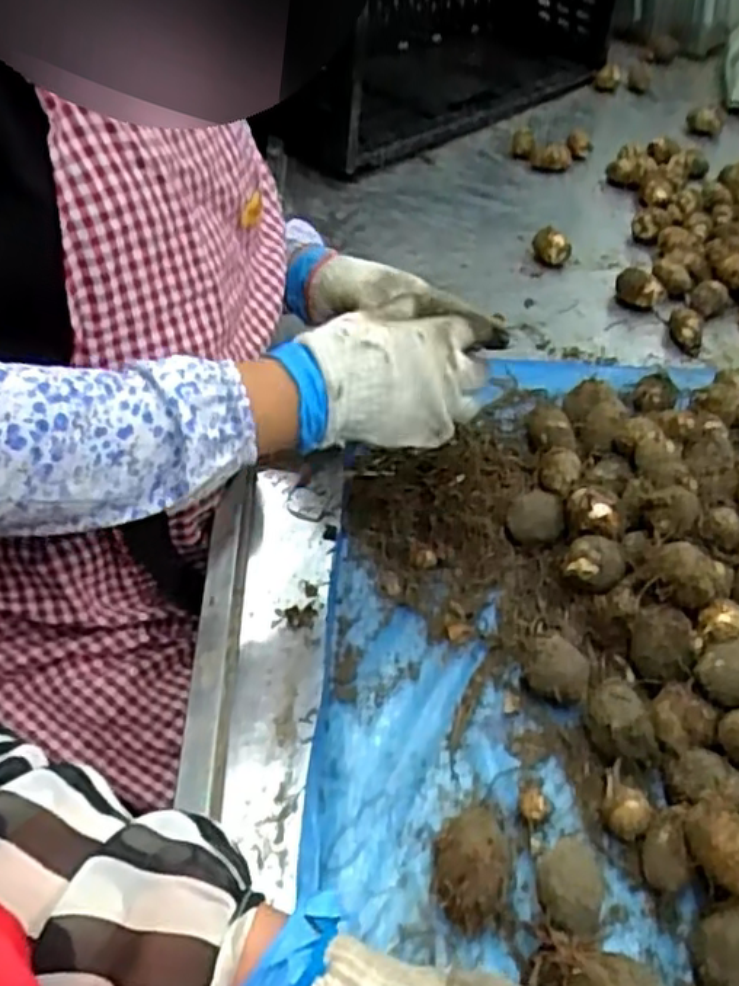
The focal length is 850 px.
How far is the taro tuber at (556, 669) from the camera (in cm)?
54.9
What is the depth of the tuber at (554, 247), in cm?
95.5
